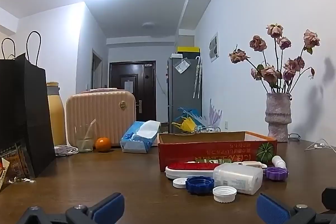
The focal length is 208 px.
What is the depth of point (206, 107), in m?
3.17
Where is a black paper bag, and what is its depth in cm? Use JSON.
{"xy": [15, 113], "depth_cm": 37.9}
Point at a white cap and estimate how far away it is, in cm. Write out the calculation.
Pixel: (224, 194)
Edge pixels: (213, 194), (236, 194)
Apparent size = 236 − 213 = 23 px
Actual size ≈ 3.9 cm
Depth = focal length × actual size / apparent size = 208 × 3.9 / 23 = 35.3 cm
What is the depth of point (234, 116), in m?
2.12
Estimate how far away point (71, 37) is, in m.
2.46
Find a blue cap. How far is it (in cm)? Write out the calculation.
Pixel: (199, 184)
Edge pixels: (185, 185), (214, 185)
Apparent size = 214 − 185 = 29 px
Actual size ≈ 5.1 cm
Depth = focal length × actual size / apparent size = 208 × 5.1 / 29 = 36.6 cm
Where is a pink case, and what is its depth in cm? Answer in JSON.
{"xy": [100, 116], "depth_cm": 79.0}
